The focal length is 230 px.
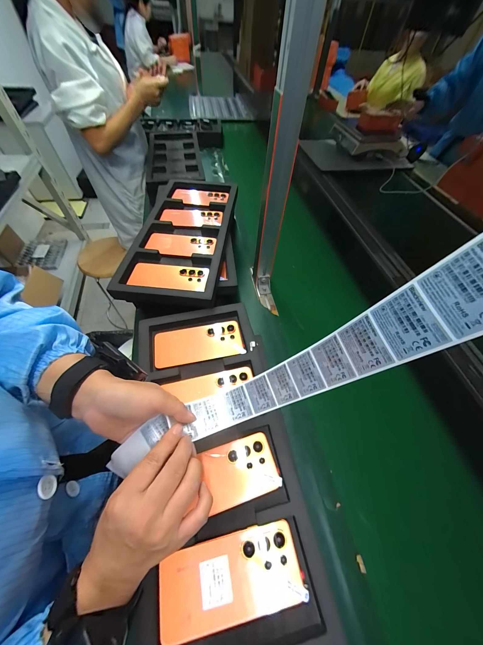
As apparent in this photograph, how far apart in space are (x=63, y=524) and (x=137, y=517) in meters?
0.169

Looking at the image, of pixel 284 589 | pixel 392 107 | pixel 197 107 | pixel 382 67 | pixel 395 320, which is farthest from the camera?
pixel 382 67

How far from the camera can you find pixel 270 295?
26.37 inches

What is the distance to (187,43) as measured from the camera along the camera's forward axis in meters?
1.603

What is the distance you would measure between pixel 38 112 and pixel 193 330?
7.892 ft

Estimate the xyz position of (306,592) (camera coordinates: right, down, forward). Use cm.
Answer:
(7.7, 32.3, 26.6)

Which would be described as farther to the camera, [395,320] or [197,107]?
[197,107]

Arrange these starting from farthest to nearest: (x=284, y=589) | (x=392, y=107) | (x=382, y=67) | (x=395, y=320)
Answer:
(x=382, y=67)
(x=392, y=107)
(x=284, y=589)
(x=395, y=320)

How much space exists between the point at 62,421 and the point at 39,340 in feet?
0.520

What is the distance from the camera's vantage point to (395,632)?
0.326 m

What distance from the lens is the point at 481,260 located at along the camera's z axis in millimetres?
112

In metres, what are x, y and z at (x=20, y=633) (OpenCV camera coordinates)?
(-0.171, 0.241, 0.174)

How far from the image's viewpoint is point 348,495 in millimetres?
415

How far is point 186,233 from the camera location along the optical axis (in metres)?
0.603

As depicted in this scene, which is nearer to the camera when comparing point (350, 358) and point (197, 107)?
point (350, 358)

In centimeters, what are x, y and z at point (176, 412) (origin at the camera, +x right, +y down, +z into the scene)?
(-7.2, 10.0, 24.9)

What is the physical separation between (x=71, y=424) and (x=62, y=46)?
952mm

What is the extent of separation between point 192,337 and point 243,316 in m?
0.113

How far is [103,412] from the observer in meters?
0.226

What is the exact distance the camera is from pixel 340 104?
1.812m

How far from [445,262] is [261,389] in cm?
21.5

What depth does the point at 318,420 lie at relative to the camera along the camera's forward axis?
48.4 cm

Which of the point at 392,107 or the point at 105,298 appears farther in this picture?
the point at 105,298
